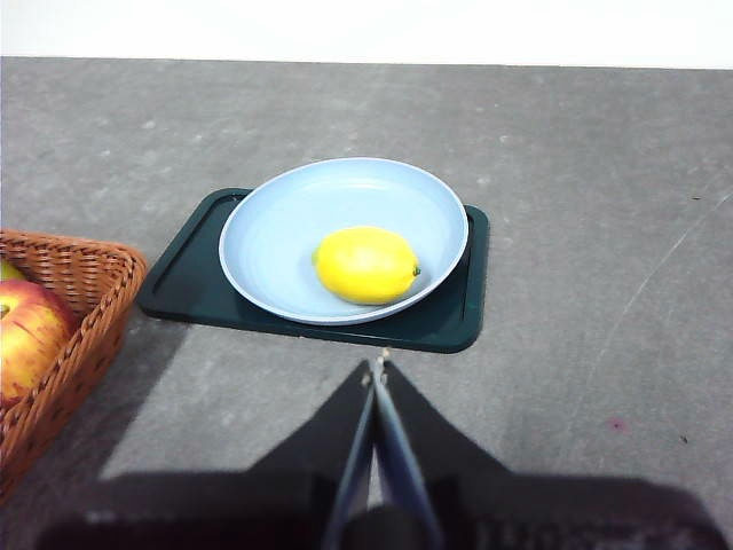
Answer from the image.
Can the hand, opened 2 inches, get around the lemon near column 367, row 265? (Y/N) N
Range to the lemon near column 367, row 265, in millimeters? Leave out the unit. 348
